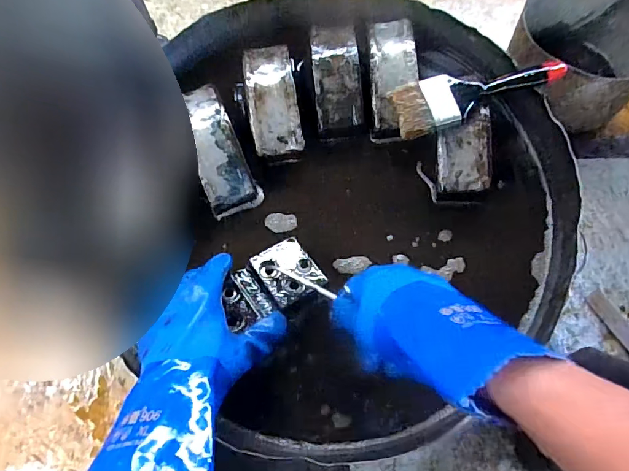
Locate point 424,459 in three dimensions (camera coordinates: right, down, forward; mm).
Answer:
(191, 392, 738)

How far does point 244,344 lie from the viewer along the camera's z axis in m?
0.40

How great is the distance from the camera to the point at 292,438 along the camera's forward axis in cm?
46.6

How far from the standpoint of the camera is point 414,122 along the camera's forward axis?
495 mm

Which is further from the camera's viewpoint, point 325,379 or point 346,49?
point 346,49

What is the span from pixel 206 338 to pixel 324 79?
1.145 ft

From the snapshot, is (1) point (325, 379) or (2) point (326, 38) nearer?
(1) point (325, 379)

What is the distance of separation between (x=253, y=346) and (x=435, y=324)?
18.8 centimetres

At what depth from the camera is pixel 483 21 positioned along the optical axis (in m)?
1.04

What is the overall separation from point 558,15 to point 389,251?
82.4 cm

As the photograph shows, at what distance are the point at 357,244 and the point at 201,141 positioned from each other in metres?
0.23

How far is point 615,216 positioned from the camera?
2.805 feet

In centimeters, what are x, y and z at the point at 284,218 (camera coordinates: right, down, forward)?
(-3.9, -2.2, 54.3)

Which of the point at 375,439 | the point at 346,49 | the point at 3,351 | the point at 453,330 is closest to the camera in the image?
the point at 453,330

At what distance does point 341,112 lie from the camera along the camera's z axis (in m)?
0.54

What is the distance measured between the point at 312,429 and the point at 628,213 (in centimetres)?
78.9

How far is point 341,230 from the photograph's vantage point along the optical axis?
1.771ft

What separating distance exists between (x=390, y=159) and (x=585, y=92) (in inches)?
19.69

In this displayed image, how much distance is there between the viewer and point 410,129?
495mm

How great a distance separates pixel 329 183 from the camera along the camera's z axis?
0.56 meters

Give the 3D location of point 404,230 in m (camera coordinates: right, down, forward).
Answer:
(0.113, -0.006, 0.532)

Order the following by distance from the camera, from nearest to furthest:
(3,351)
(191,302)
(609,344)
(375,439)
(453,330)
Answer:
(453,330) < (191,302) < (375,439) < (609,344) < (3,351)

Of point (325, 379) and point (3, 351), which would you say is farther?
point (3, 351)
